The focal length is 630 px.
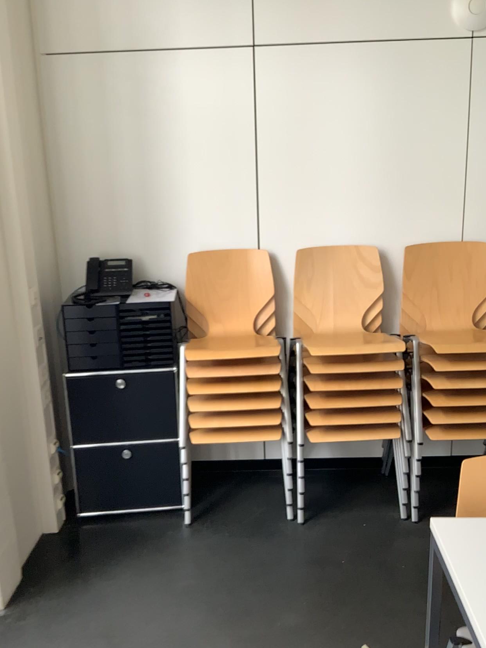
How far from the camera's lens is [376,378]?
2738mm

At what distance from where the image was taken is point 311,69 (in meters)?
2.91

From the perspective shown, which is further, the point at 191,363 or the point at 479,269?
the point at 479,269

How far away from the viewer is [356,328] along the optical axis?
307 centimetres

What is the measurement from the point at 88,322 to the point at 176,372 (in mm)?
461

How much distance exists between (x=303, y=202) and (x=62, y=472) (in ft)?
5.99

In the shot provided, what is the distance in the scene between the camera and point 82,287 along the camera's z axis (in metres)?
3.06

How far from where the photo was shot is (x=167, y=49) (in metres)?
2.89

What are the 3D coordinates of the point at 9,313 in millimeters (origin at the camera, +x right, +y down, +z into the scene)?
(-946, -41, 2545)

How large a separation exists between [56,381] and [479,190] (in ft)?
7.28

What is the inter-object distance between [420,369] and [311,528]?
0.87m

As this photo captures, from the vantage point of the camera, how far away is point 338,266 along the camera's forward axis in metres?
3.03

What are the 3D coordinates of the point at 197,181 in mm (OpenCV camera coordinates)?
(-221, -689, 3040)

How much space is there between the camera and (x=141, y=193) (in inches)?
120

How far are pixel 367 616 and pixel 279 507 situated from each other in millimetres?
820

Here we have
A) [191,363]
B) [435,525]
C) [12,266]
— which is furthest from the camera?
[191,363]

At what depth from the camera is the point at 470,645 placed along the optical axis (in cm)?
169

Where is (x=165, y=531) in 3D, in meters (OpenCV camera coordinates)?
(-0.36, 0.94, 2.87)

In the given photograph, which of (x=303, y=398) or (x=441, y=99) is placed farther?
(x=441, y=99)

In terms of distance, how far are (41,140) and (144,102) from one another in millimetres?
524

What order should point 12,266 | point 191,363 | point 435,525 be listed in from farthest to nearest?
point 191,363, point 12,266, point 435,525

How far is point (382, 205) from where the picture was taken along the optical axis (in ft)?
10.0
